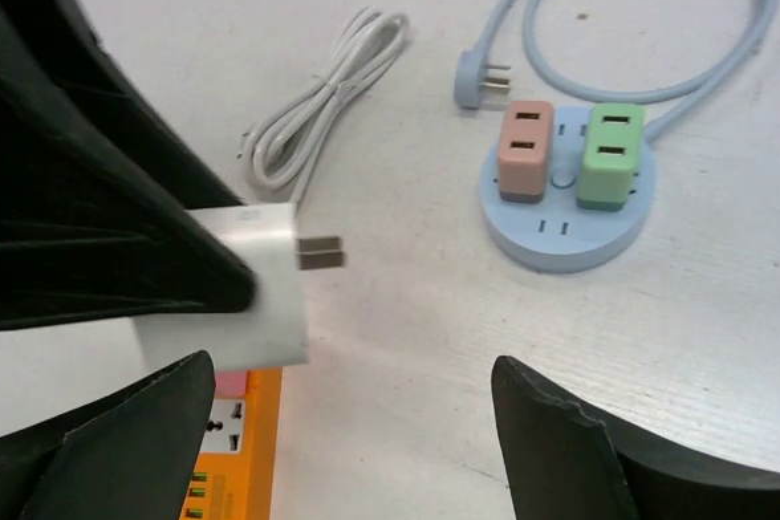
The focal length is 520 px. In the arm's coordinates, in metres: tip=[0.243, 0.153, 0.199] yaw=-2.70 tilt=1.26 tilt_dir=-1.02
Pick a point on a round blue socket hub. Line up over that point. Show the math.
Round blue socket hub: pixel (551, 235)
Spot straight below the gripper: (461, 438)
Gap right in the image ≈ 0.064 m
Gap up in the image ≈ 0.109 m
Image right, in the arm's axes = (cos(yaw), sin(yaw)) = (cos(-2.70), sin(-2.70)) = (-0.904, -0.427)
Image up, in the arm's axes = (-sin(yaw), cos(yaw)) = (0.427, -0.904)
Move = gap right × image right + gap up × image up = 0.064 × (-0.904, -0.427) + 0.109 × (0.427, -0.904) = (-0.011, -0.126) m
New position = tip + move = (0.243, 0.153) + (-0.011, -0.126) = (0.232, 0.027) m
Distance to move = √((-0.011)² + (-0.126)²) = 0.126 m
Lined up to begin with (within 0.02 m)? 0.126 ≥ 0.02, so no
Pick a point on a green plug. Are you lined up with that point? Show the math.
Green plug: pixel (616, 124)
Spot straight below the gripper: (461, 438)
Gap right in the image ≈ 0.101 m
Gap up in the image ≈ 0.145 m
Image right, in the arm's axes = (cos(yaw), sin(yaw)) = (cos(-2.70), sin(-2.70)) = (-0.904, -0.427)
Image up, in the arm's axes = (-sin(yaw), cos(yaw)) = (0.427, -0.904)
Move = gap right × image right + gap up × image up = 0.101 × (-0.904, -0.427) + 0.145 × (0.427, -0.904) = (-0.029, -0.174) m
New position = tip + move = (0.243, 0.153) + (-0.029, -0.174) = (0.214, -0.021) m
Distance to move = √((-0.029)² + (-0.174)²) = 0.176 m
Lined up (within 0.02 m)? 0.176 ≥ 0.02, so no
